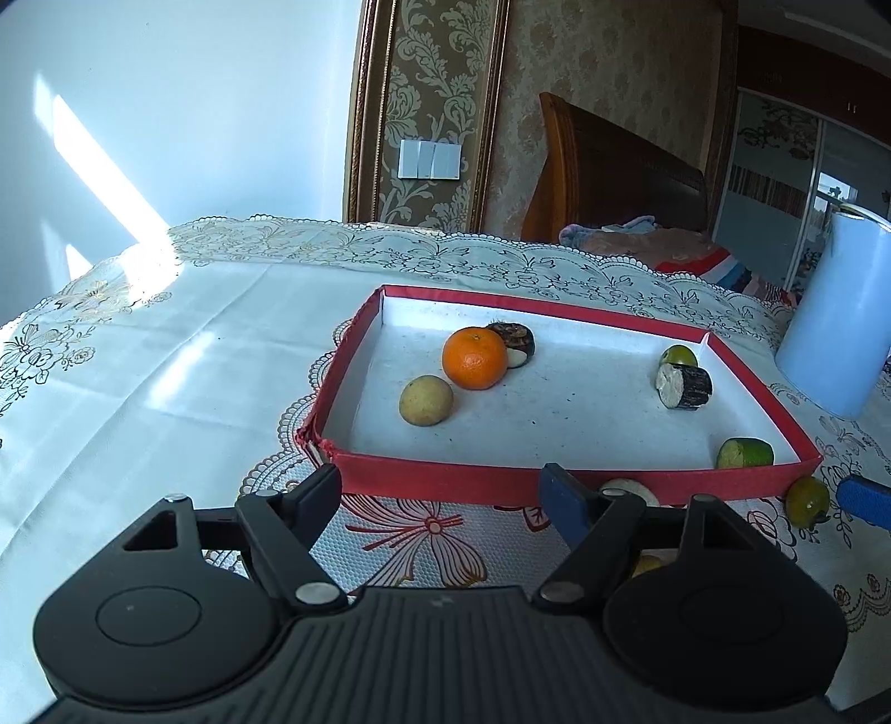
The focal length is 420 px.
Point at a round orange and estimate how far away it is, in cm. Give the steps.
Pixel: (474, 353)
Edge pixels: (441, 358), (507, 358)
Span in pixels = 507 - 441 = 66 px
Real span ≈ 4.3 cm
Distance from the camera = focal length × real span / span in pixels = 420 × 4.3 / 66 = 27.4 cm
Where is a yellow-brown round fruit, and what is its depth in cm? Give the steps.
Pixel: (425, 400)
Edge pixels: (399, 400), (453, 400)
Span in pixels = 453 - 399 = 54 px
Real span ≈ 3.0 cm
Distance from the camera = focal length × real span / span in pixels = 420 × 3.0 / 54 = 23.3 cm
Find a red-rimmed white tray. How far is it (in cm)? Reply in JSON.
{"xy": [583, 408], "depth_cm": 27.2}
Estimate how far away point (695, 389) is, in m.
0.261
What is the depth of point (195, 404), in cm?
22.6
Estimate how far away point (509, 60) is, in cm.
89.7
